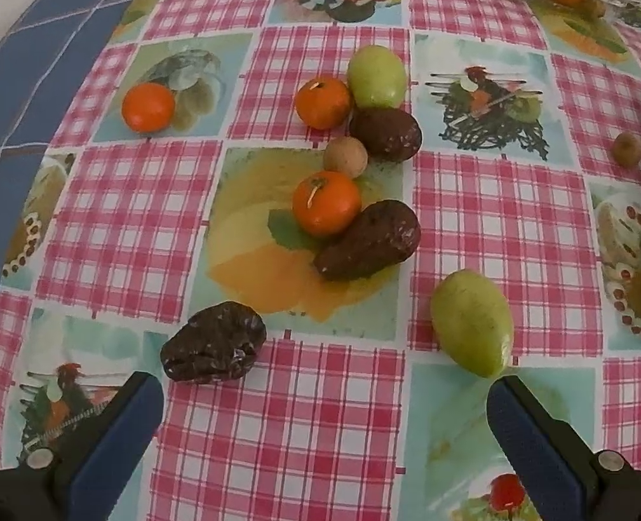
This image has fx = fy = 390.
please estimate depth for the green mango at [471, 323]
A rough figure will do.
approx. 16 centimeters
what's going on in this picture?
several pieces of fruit, some of them dark and wrinkled, are spread over a patterned tablecloth with two gripper fingers reaching in from the bottom.
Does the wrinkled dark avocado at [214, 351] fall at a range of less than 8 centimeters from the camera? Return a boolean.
false
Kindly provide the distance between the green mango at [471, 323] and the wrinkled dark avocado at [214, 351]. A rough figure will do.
approx. 12 centimeters
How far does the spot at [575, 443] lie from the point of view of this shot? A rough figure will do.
approx. 7 centimeters
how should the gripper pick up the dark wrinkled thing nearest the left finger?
grip it gently around the middle, since it could be soft and squash easily.
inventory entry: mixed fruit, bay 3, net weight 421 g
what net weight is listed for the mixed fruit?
421 g
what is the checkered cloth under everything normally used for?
covering and protecting a table
